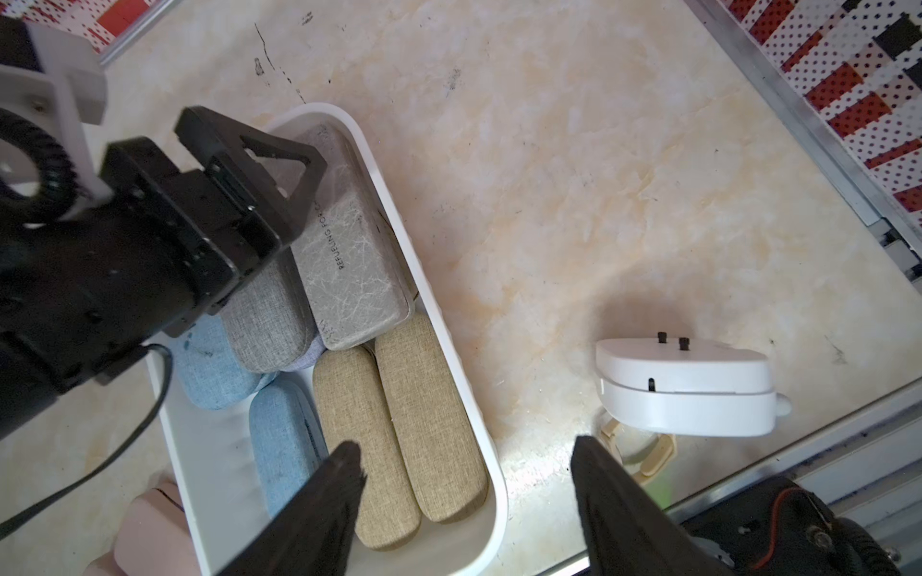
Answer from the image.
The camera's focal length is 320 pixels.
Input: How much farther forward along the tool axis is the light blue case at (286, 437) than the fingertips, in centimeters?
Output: about 13.7 centimeters
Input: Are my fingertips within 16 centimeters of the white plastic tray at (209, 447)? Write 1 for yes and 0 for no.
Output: 0
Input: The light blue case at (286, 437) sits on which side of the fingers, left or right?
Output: left
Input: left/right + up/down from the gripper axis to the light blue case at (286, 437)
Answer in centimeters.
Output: left: 15.8 centimeters, then down: 15.4 centimeters
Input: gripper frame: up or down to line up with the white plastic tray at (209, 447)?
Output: down
